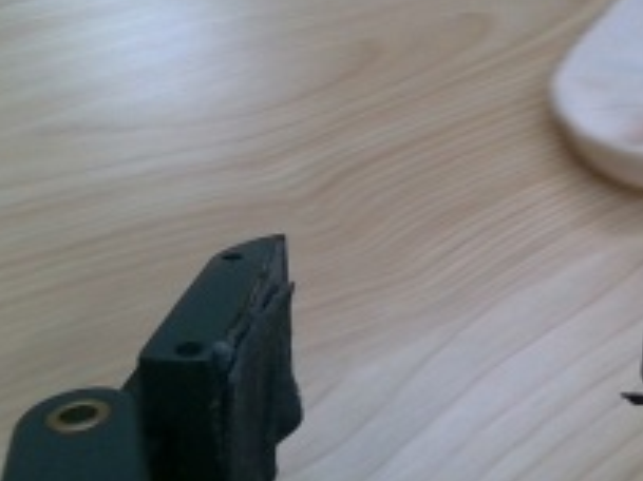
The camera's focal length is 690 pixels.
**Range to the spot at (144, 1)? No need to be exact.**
Close to 22 centimetres.

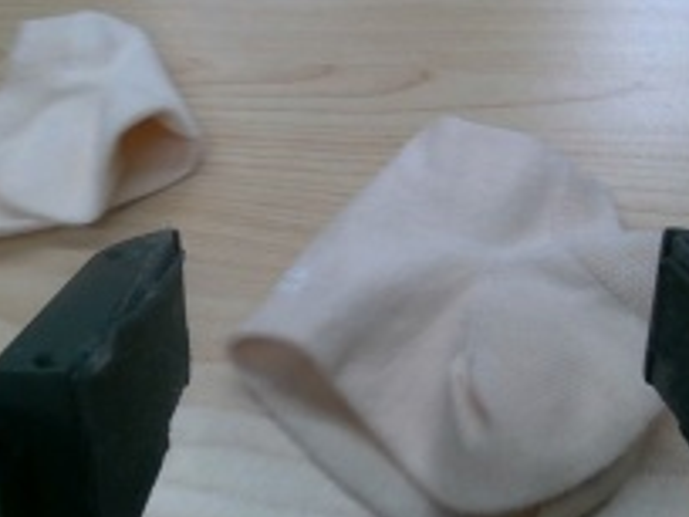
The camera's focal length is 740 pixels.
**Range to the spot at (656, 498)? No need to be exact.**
Close to 15 centimetres.

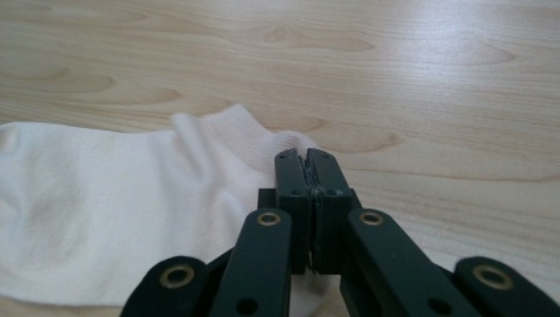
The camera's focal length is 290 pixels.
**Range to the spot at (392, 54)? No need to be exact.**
Close to 15 centimetres.

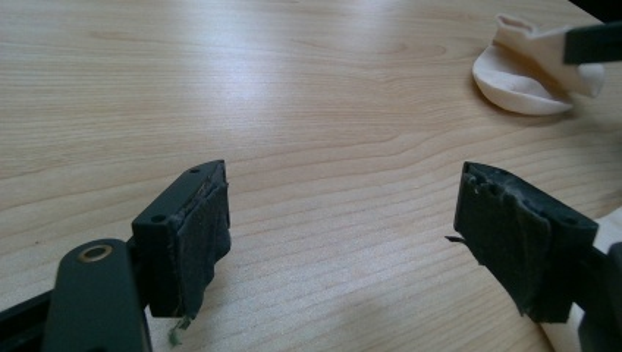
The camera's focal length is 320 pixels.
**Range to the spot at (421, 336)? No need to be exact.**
Close to 11 centimetres.

